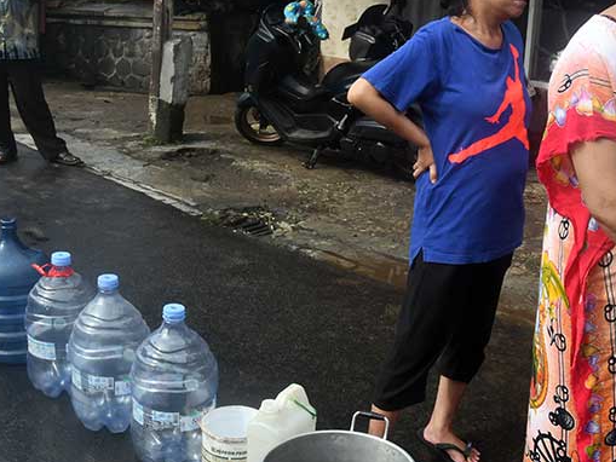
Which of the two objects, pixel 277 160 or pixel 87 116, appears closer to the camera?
pixel 277 160

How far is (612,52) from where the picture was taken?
82.4 inches

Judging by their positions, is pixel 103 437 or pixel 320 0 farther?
pixel 320 0

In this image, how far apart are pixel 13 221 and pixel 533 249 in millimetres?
3564

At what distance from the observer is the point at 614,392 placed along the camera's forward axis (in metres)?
2.26

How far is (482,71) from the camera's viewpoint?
9.59ft

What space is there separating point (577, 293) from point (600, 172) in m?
0.35

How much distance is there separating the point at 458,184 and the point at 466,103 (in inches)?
10.8

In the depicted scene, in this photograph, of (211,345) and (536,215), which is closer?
(211,345)

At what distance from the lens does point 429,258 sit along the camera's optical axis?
3.02 m

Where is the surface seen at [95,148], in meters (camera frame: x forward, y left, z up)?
(8.65, 2.14, 0.83)

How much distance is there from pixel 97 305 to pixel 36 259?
2.67 feet

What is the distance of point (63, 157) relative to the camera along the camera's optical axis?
7899 millimetres

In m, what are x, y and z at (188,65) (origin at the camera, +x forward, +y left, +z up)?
(8.67, 1.21, 1.66)

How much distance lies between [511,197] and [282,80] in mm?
5638

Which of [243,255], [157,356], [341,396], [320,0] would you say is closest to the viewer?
[157,356]

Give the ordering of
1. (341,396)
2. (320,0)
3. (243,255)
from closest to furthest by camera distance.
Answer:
(341,396), (243,255), (320,0)

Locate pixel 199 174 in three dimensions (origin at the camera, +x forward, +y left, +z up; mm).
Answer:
(7748, 981, 506)

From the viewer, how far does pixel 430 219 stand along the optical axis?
9.90 feet

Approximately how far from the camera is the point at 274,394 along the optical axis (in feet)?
13.3

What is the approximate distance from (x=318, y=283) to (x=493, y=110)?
2622 millimetres

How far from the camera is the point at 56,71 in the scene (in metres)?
12.8

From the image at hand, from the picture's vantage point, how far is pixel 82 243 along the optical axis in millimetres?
5903
